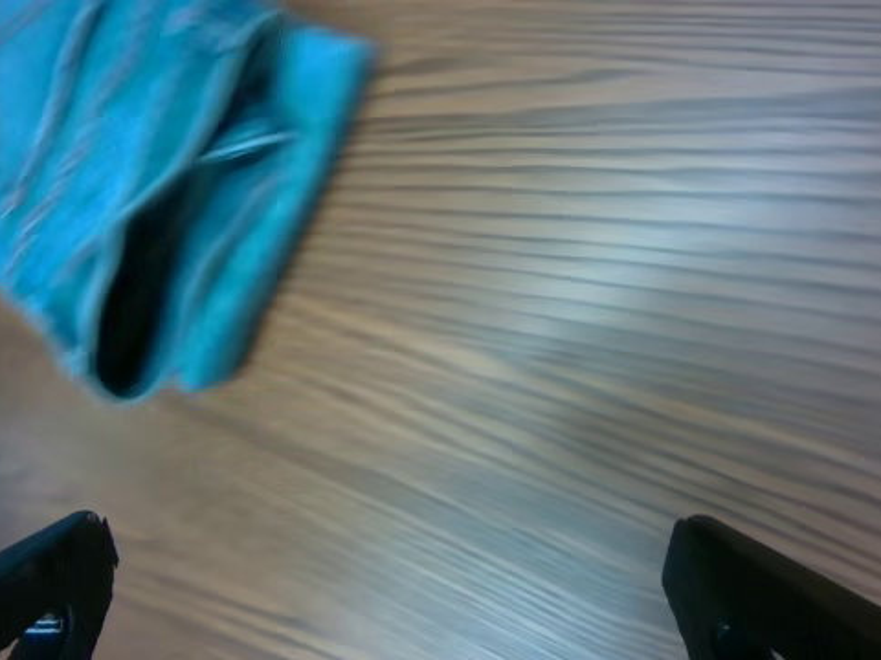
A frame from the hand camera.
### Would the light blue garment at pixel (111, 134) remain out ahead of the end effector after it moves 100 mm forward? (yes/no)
yes

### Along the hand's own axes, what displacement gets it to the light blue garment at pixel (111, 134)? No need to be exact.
left by 13 cm, up by 4 cm, forward by 22 cm

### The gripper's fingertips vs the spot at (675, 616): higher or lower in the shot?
higher

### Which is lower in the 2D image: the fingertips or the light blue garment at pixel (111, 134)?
the fingertips

